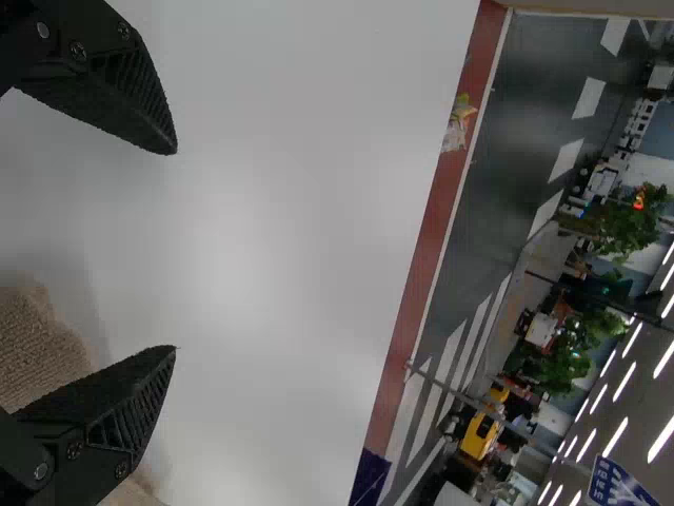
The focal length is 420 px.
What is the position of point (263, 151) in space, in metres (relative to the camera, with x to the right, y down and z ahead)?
(-0.052, -0.070, 0.296)

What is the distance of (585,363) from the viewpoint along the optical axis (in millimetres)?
9959

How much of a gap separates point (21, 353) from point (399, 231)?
400mm

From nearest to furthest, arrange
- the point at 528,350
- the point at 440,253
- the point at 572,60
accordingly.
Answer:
the point at 440,253
the point at 572,60
the point at 528,350

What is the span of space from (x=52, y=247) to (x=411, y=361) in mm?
3853

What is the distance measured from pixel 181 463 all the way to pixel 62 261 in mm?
232

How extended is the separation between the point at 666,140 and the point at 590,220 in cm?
377.7

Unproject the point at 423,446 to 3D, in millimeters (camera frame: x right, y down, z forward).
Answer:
(1265, 2854, 5944)

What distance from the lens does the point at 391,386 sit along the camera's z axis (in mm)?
3699

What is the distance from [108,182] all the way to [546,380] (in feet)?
37.596

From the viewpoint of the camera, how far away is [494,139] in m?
3.346

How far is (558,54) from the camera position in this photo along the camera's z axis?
3.903 metres

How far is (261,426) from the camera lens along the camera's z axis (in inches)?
17.50

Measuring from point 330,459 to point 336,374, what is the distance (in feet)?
0.636

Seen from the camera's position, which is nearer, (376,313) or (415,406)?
(376,313)

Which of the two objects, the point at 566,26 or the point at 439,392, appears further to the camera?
the point at 439,392

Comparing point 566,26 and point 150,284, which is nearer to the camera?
point 150,284

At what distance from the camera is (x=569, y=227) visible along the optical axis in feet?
25.861

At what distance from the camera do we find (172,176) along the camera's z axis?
0.807ft

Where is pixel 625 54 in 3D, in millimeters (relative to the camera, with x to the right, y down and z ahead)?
(4995, -3370, 7083)

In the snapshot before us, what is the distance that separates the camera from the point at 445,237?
3.318 metres

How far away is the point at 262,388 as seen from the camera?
0.417 meters

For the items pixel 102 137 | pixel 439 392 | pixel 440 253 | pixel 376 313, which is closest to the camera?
pixel 102 137
